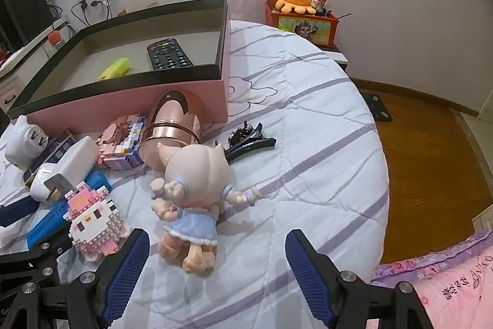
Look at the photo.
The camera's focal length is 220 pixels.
Is the black remote closest to the right or left edge of the photo? Return JSON.
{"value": "left"}
Which direction of camera yaw, left or right, would bring the black remote closer to the middle of the image? Return JSON.
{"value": "left"}
